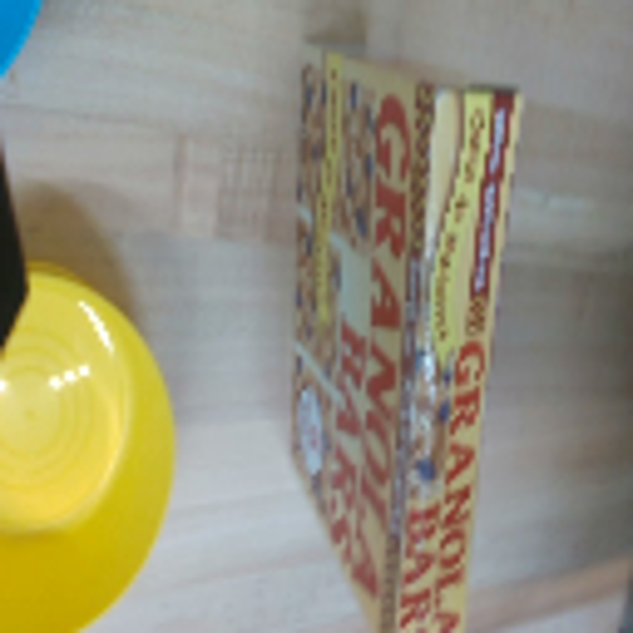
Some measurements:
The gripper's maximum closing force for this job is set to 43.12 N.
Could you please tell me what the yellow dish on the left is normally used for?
Holding or serving food
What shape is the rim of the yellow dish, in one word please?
Round
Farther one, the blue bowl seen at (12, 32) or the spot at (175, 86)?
the spot at (175, 86)
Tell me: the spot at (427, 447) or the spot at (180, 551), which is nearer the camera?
the spot at (427, 447)
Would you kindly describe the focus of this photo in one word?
Blurry
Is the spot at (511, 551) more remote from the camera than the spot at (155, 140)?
yes
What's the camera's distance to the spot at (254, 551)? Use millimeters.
approximately 357 mm
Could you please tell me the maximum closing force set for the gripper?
43.12 N
